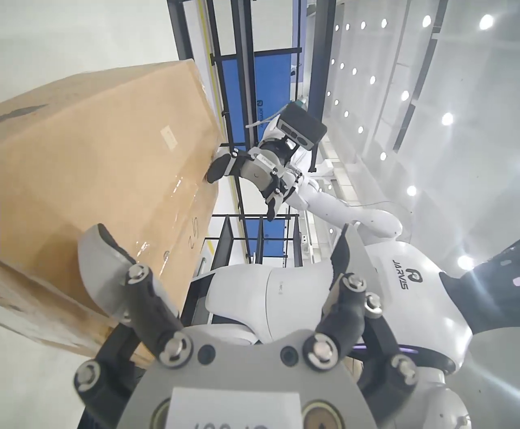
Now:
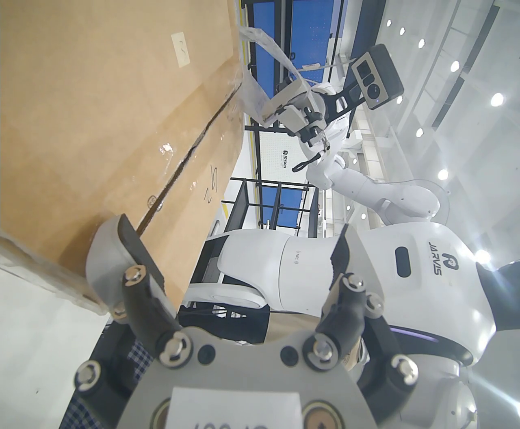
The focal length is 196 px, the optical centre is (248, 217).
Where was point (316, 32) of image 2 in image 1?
[278, 81]
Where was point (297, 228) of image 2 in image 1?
[284, 256]
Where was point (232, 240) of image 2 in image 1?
[218, 278]
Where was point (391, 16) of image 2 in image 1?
[343, 60]
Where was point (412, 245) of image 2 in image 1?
[379, 264]
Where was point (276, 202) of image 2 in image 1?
[260, 235]
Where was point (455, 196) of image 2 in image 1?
[426, 209]
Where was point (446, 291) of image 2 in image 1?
[415, 303]
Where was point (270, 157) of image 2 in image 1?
[251, 190]
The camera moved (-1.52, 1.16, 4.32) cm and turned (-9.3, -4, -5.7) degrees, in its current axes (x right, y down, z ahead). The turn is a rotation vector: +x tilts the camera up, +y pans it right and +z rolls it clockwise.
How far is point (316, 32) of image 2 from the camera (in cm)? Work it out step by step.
Match in image 1: (278, 81)
Lens distortion: too large to triangulate
Estimated depth ≈ 203.8 cm
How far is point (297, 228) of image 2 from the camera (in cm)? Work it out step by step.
Match in image 1: (284, 256)
Lens distortion: small
Corrected for the turn = (284, 256) rotated by (9.3, 4, 5.7) degrees = (295, 228)
Disparity in x = 295 − 297 = -2 px, too small to triangulate
Estimated depth ≈ 348.9 cm
